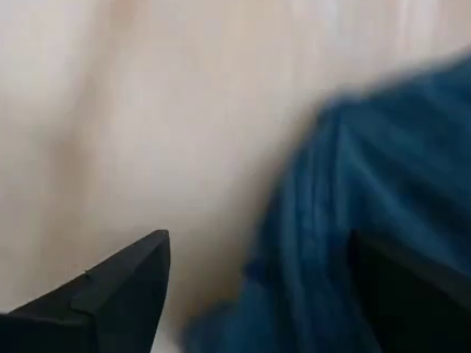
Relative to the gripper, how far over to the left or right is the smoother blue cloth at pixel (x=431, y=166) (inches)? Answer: right by 2.6 in
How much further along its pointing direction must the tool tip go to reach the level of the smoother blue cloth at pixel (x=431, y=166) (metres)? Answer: 0.027 m
